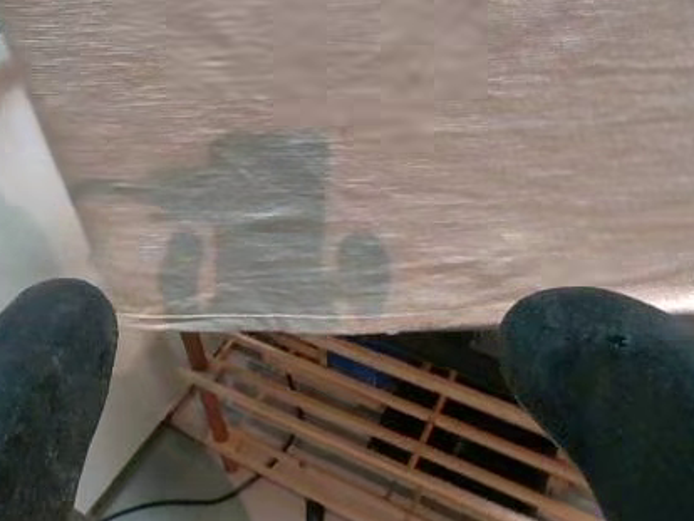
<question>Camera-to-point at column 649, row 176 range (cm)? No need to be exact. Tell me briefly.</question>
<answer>29 cm or so.</answer>
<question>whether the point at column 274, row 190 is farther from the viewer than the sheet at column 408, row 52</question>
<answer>Yes</answer>
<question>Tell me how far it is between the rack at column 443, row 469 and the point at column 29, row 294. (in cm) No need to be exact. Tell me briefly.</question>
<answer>approx 76 cm</answer>
